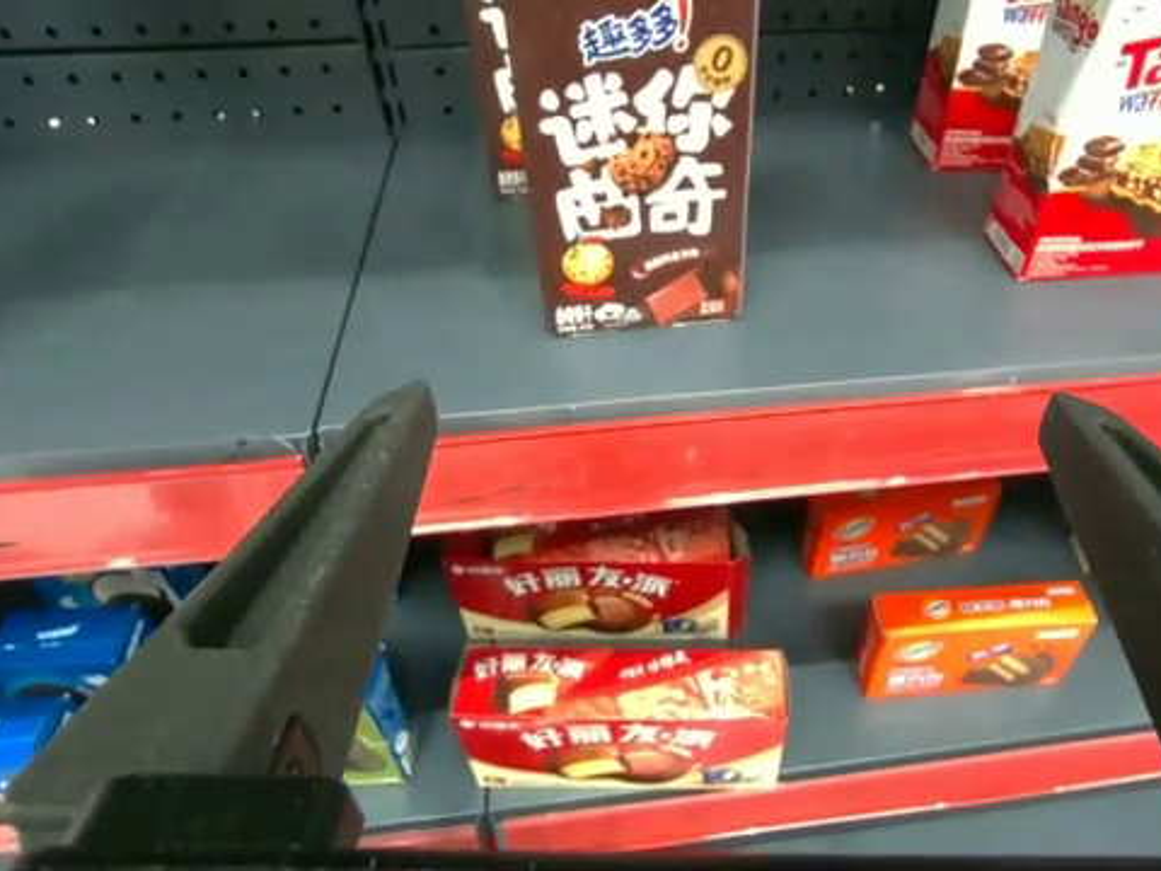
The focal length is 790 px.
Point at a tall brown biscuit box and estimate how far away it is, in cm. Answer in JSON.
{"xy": [634, 68], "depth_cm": 28.7}
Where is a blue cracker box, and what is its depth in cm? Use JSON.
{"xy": [59, 649], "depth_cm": 56.5}
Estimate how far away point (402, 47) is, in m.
0.482
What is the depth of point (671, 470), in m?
0.342
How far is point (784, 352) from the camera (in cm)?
36.7
